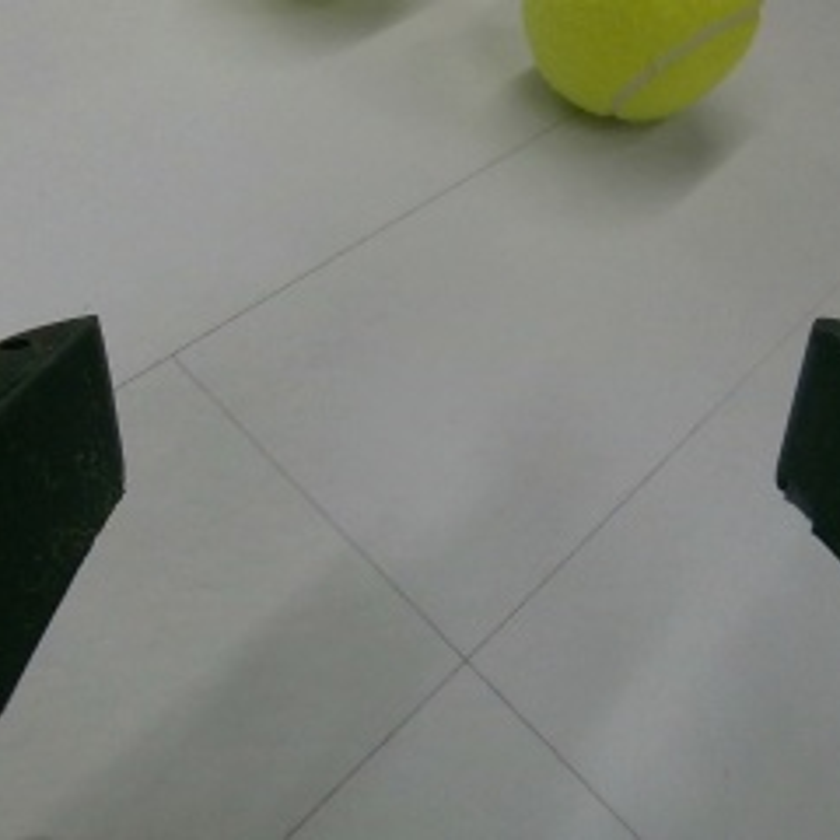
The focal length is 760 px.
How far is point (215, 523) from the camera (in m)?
0.15
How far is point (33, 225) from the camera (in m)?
0.19
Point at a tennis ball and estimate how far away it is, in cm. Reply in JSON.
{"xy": [635, 57], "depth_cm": 19.5}
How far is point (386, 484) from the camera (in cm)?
15.5
